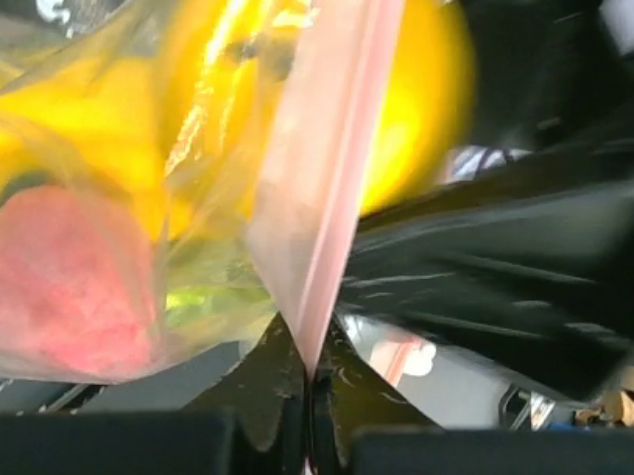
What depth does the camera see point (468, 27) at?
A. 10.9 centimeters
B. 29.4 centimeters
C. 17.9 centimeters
C. 17.9 centimeters

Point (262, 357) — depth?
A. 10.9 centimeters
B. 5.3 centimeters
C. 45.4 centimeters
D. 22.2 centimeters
A. 10.9 centimeters

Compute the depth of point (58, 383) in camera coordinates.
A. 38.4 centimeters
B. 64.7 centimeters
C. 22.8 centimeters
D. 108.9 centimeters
A. 38.4 centimeters

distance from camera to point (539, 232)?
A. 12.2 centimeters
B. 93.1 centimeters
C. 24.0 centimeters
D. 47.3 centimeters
A. 12.2 centimeters

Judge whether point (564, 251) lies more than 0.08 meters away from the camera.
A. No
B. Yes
B. Yes

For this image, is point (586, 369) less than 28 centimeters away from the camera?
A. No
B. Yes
B. Yes

